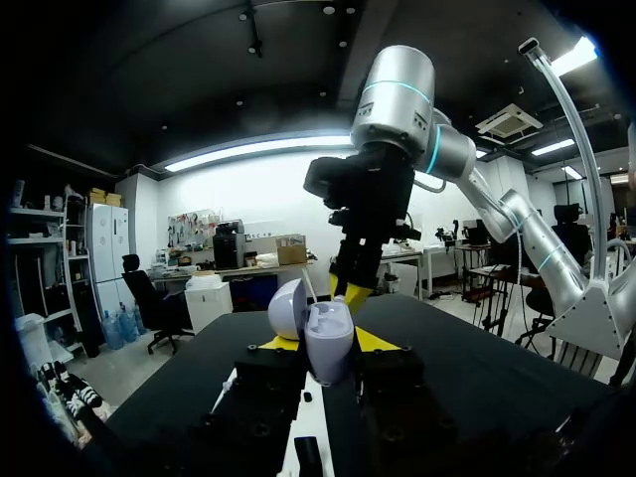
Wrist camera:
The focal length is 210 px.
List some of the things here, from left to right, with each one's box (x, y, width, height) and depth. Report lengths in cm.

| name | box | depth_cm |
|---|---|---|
| white desk | [150, 261, 167, 41] | 244.7 |
| white cabinet | [185, 282, 48, 51] | 185.8 |
| black coffee machine | [213, 220, 32, 49] | 252.4 |
| cardboard box | [277, 244, 30, 21] | 248.2 |
| white desk | [381, 251, 42, 50] | 242.5 |

